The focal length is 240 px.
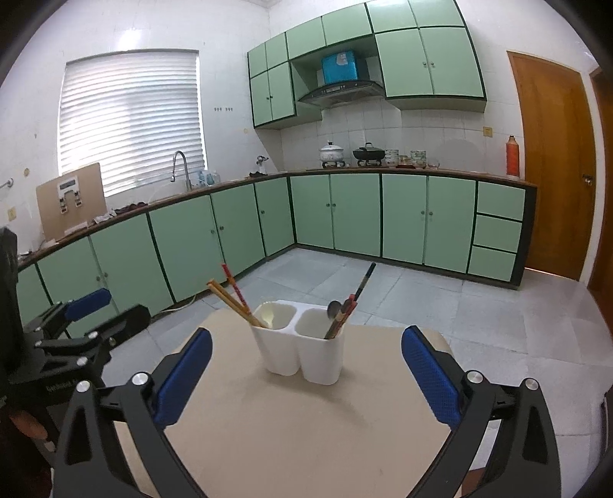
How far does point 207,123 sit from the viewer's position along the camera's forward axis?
1870mm

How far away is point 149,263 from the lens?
1294 millimetres

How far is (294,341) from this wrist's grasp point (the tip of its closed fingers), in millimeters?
221

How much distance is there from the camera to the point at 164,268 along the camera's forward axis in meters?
1.387

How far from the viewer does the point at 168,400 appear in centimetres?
6.5

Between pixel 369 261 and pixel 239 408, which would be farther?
pixel 369 261

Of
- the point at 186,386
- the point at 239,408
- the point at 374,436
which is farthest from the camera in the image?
the point at 239,408

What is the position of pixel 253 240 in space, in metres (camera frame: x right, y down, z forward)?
(-0.452, -0.169, 1.959)

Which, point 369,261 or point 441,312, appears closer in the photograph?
point 441,312

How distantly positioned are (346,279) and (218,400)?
1476mm

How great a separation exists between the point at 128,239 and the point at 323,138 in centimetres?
213.3

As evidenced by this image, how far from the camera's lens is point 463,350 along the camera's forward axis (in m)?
0.917

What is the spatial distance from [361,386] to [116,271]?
1.494m

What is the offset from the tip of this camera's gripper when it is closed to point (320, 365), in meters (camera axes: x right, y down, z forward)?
(0.019, 0.125, 0.210)

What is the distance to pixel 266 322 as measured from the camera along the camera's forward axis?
0.394 meters

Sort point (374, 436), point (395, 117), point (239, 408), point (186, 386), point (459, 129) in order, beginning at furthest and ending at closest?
point (395, 117) → point (459, 129) → point (239, 408) → point (374, 436) → point (186, 386)

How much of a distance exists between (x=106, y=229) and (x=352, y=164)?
223.1 centimetres

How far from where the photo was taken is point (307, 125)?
238.7 cm

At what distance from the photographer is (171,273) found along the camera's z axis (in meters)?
1.433

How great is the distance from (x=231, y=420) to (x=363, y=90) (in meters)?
2.187

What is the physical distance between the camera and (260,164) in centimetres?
237.5

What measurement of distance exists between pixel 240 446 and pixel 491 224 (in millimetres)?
1728

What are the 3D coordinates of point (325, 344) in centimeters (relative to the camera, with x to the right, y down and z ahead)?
(2.6, 11.6, 31.2)

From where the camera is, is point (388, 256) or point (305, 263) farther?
point (305, 263)

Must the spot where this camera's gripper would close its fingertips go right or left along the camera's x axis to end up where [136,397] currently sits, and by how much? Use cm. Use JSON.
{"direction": "left", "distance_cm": 6.0}

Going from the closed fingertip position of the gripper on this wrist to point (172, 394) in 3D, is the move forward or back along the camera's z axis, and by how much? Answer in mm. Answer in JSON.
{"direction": "back", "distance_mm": 60}

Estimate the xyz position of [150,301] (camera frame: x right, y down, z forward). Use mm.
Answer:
(-1064, 276, 1331)
